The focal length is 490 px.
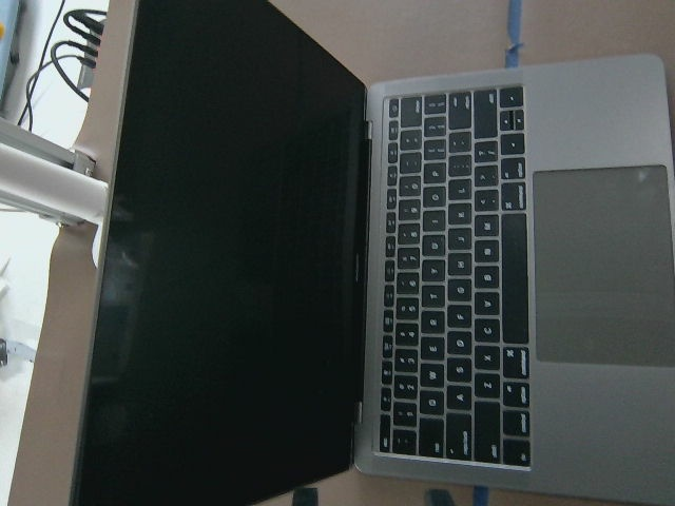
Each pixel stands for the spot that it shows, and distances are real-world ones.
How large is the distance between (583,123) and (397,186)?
141 mm

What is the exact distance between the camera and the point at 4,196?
35.2 cm

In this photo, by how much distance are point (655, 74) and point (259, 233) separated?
301mm

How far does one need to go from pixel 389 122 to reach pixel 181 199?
8.40 inches

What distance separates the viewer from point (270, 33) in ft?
0.990

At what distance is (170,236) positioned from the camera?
230mm

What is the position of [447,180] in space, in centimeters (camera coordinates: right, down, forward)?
(8.4, -5.7, 37.5)

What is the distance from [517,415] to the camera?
331 millimetres

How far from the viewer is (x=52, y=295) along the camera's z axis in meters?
0.465

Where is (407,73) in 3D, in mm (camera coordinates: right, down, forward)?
(58, -152, 407)

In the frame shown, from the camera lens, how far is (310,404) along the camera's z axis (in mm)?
316

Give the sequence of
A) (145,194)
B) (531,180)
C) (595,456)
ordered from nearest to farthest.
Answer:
(145,194) → (595,456) → (531,180)

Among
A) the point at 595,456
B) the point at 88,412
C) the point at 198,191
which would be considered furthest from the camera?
the point at 595,456

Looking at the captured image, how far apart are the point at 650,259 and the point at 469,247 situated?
0.117 meters

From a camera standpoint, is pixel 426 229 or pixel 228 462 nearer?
pixel 228 462

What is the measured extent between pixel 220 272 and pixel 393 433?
183 mm

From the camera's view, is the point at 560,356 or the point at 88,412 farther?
the point at 560,356

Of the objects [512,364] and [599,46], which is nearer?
[512,364]

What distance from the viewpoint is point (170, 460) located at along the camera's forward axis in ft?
0.727

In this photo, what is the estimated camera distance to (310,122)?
1.098 ft

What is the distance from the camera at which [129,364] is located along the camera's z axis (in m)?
0.209

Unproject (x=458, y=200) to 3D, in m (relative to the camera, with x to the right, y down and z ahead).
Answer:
(0.091, -0.042, 0.370)

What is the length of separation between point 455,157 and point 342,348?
0.168m
